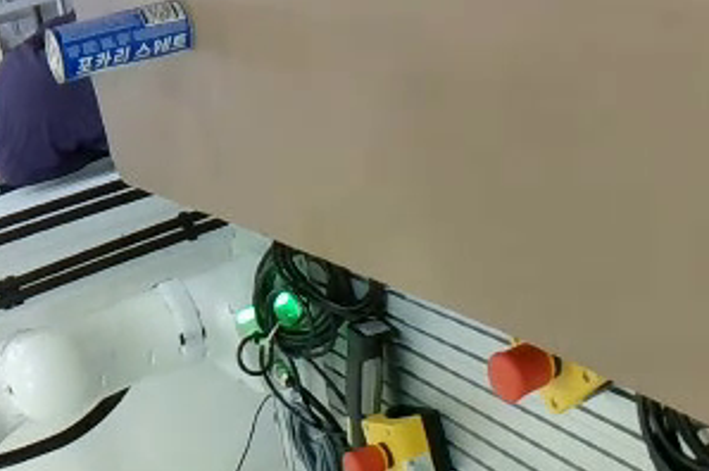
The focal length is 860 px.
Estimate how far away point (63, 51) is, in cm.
75.9
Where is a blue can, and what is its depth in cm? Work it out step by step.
Location: (153, 29)
Endpoints: (49, 57), (190, 20)
Span in the image = sqrt((190 - 49)^2 + (57 - 20)^2) = 146 px
True span: about 13.8 cm
Distance = focal length * true span / span in the image = 860 * 13.8 / 146 = 81.3 cm
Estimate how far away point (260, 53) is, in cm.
66.7
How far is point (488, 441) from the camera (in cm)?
80.9
